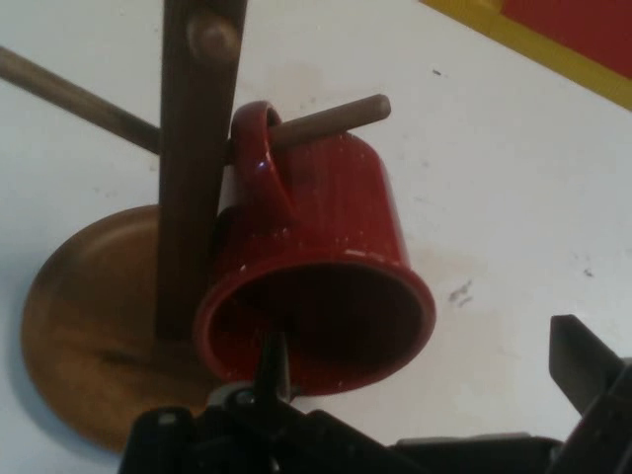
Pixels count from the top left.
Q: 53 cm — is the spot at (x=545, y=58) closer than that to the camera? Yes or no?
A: No
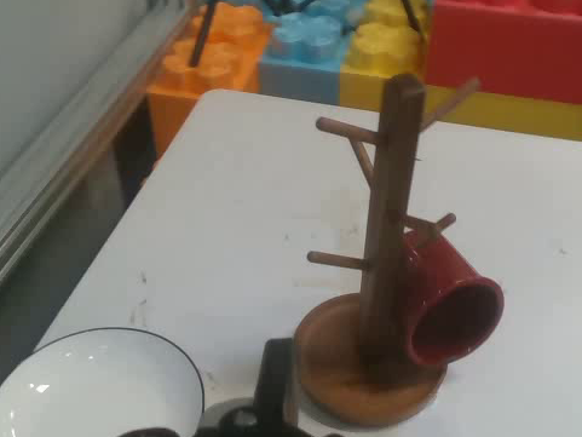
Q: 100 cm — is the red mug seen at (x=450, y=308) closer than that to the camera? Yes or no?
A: Yes
